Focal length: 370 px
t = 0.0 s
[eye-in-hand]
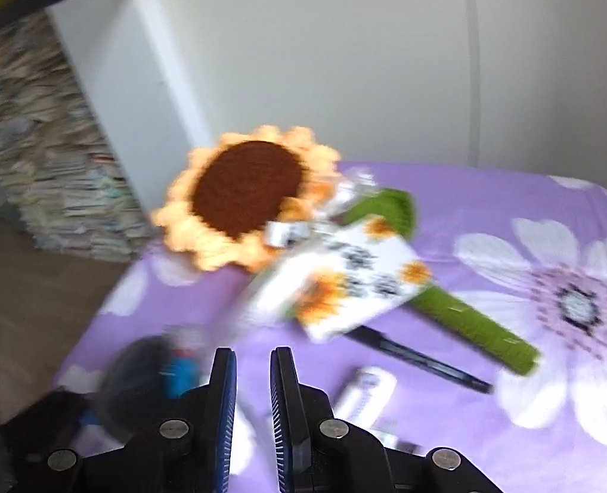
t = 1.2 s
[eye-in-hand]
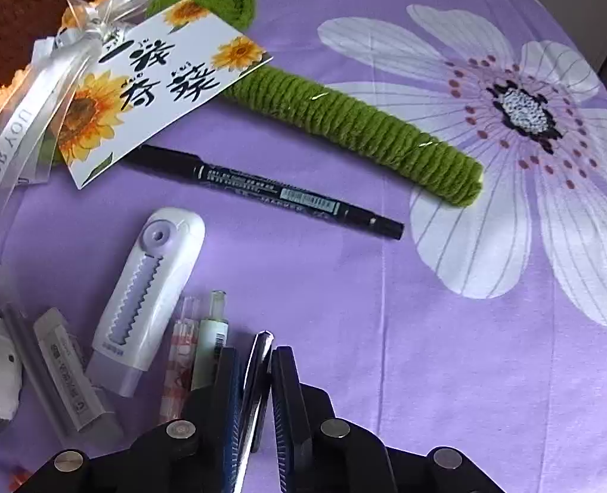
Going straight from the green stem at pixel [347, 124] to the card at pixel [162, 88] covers 9.0 centimetres.
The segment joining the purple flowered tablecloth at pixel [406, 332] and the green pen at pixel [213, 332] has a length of 7.3 centimetres.
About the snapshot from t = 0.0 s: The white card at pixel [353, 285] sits 30.1 centimetres from the camera.
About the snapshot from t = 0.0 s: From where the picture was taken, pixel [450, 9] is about 46.7 centimetres away.
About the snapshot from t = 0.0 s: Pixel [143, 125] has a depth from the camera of 70.5 centimetres.
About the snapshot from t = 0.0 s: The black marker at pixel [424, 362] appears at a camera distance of 26.3 centimetres.
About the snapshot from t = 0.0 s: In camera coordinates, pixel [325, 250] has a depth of 30.4 centimetres.
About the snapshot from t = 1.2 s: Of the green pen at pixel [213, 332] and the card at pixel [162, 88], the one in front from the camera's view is the green pen.
